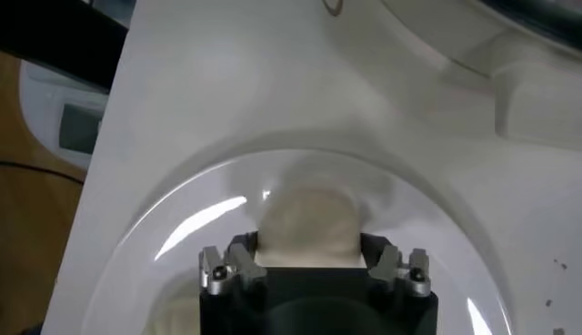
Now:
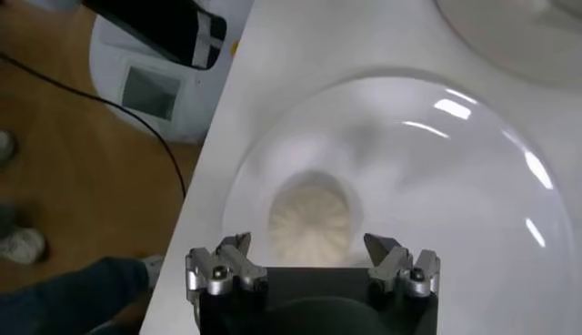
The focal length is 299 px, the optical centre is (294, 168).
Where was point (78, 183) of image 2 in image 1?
[27, 228]
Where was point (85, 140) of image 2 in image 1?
[32, 181]
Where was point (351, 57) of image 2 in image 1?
[241, 119]
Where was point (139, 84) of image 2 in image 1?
[77, 121]
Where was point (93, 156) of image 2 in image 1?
[41, 197]
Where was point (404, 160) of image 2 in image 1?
hidden
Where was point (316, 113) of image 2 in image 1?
[191, 201]
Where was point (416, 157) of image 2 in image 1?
hidden
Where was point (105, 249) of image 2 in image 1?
hidden
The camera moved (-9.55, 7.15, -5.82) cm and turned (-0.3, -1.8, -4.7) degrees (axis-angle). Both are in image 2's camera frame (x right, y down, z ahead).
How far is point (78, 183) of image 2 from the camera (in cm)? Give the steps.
Same point in image 1: (27, 228)
Lens distortion: small
Without the rotation = (27, 228) rotated by (0.3, 1.8, 4.7) degrees = (40, 204)
Shift in x = 40 − 78 = -38 px
Pixels from centre = 40 − 294 = -254 px
Depth = (focal length × move right − pixels from centre × move ahead) ÷ shift = (299 × (-9.55) − (-254) × (-5.82)) ÷ (-38) = (-2855.45 − 1478.28) ÷ (-38) = -4333.73 ÷ (-38) = 114.0 cm
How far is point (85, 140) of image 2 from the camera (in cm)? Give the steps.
Same point in image 1: (32, 181)
Lens distortion: small
Without the rotation = (32, 181) rotated by (0.3, 1.8, 4.7) degrees = (48, 159)
Shift in x = 48 − 85 = -37 px
Pixels from centre = 48 − 294 = -246 px
Depth = (focal length × move right − pixels from centre × move ahead) ÷ shift = (299 × (-9.55) − (-246) × (-5.82)) ÷ (-37) = (-2855.45 − 1431.72) ÷ (-37) = -4287.17 ÷ (-37) = 115.9 cm
